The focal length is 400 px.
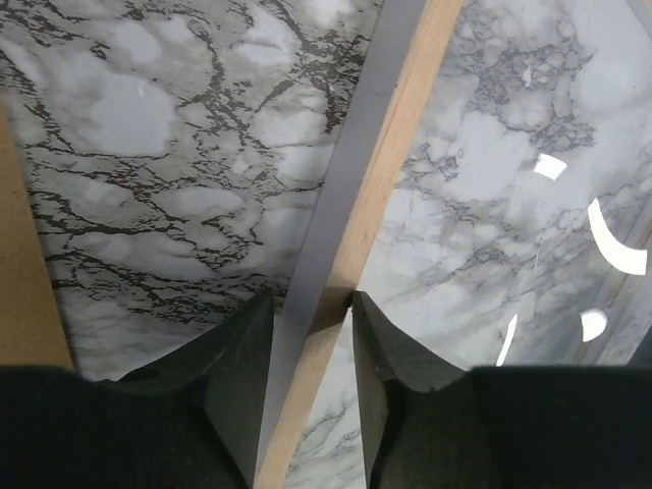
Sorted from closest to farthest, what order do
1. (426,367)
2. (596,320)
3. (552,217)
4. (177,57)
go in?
(426,367), (177,57), (552,217), (596,320)

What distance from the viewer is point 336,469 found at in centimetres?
22.7

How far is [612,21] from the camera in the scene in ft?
0.670

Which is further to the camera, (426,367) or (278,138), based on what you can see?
(278,138)

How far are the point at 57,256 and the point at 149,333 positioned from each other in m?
0.038

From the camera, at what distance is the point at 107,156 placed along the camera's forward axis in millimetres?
106

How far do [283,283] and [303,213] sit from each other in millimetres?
29

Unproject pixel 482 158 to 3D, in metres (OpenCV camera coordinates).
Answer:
(0.073, -0.043, 0.190)

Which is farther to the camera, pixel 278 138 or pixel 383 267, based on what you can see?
pixel 383 267

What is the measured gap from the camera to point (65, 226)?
106 millimetres

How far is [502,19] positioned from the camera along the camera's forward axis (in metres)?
0.163

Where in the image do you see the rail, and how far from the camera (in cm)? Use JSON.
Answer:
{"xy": [392, 132], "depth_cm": 13.1}

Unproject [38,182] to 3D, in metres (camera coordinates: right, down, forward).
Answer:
(-0.073, -0.017, 0.100)

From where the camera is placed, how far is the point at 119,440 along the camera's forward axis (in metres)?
0.048

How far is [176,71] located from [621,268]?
39.9cm

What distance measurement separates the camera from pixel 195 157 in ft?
0.387

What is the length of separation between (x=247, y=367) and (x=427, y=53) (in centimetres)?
11.0

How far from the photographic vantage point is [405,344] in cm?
9.3
